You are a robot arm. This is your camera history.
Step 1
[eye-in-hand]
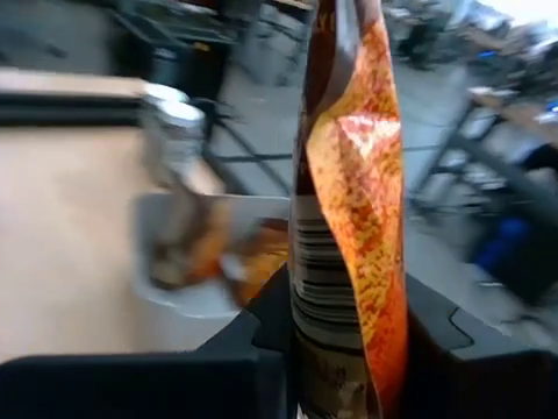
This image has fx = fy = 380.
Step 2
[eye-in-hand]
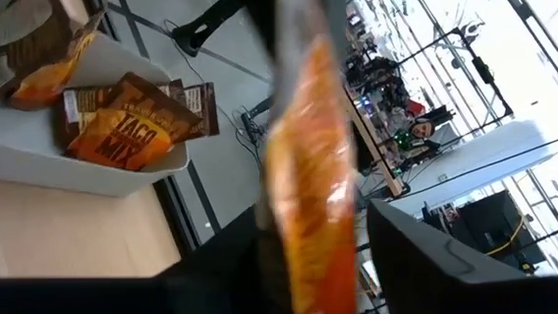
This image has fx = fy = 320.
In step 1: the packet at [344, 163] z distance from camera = 6.2 centimeters.
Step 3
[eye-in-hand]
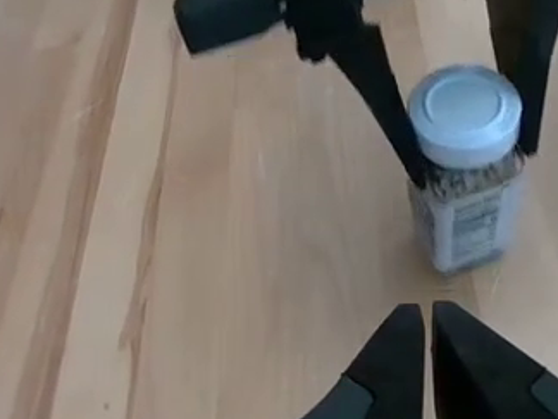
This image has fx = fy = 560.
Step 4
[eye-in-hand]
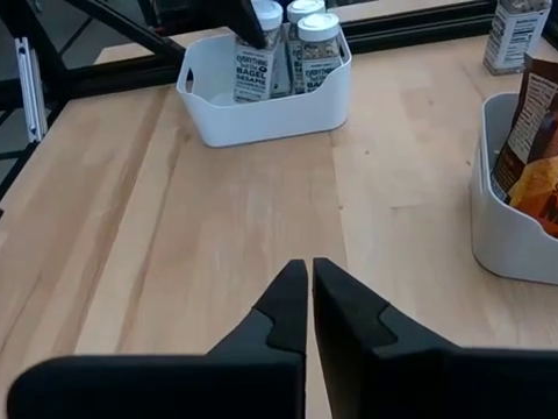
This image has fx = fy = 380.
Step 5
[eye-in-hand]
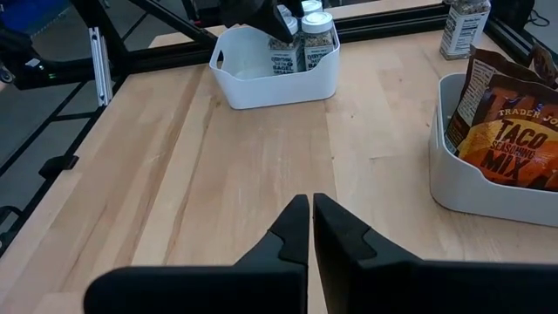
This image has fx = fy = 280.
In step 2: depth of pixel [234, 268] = 6.1 centimeters.
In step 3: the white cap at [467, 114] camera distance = 20.6 centimeters.
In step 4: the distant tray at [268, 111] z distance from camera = 43.3 centimeters.
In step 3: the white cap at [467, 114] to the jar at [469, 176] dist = 2.4 centimeters.
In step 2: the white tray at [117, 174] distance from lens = 29.2 centimeters.
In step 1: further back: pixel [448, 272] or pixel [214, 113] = Pixel [448, 272].
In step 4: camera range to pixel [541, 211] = 27.3 centimeters.
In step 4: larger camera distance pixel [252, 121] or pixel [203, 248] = Pixel [252, 121].
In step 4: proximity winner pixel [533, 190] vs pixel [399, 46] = Pixel [533, 190].
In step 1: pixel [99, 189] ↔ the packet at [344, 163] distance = 47.8 centimeters.
